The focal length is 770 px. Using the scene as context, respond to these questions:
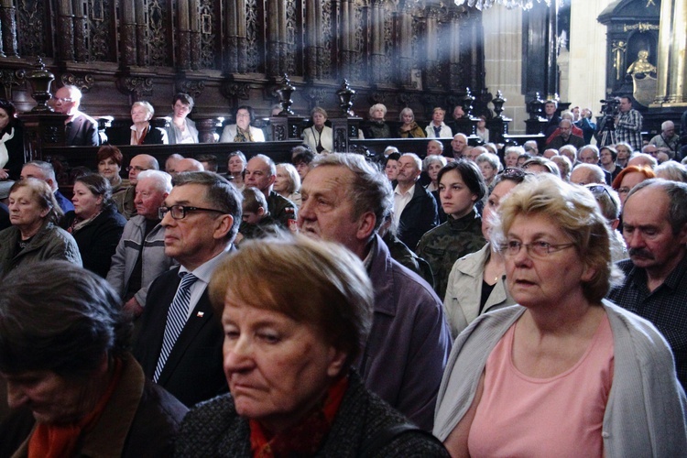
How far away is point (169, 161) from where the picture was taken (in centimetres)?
714

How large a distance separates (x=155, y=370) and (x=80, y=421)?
1123 millimetres

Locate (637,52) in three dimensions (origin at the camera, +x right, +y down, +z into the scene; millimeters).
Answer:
(10121, -6079, 26641)

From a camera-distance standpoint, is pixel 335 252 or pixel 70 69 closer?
pixel 335 252

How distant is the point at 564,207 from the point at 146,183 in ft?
10.7

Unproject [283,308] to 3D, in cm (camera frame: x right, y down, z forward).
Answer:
(-11, 14, 136)

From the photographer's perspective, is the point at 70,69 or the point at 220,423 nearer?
the point at 220,423

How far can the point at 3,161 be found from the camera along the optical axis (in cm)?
692

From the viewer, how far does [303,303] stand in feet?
4.48

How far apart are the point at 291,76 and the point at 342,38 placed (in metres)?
1.56

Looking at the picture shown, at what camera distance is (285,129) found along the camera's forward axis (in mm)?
10195

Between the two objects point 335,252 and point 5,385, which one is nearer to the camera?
point 335,252

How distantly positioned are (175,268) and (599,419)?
1.79 m

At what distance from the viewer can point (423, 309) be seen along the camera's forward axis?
2484 mm

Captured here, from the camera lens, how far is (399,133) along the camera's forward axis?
12.8m

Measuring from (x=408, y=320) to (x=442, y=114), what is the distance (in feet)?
36.6

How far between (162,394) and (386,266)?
1025mm

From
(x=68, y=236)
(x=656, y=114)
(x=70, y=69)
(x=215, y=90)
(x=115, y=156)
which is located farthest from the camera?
(x=656, y=114)

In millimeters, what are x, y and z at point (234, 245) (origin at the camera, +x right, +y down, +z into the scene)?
(-463, 72, 3271)

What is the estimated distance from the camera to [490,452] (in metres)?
2.02

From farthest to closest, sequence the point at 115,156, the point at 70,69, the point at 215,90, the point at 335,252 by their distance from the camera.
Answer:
the point at 215,90, the point at 70,69, the point at 115,156, the point at 335,252

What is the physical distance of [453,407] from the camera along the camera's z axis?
2.11 m

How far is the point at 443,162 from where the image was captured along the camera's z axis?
823 cm
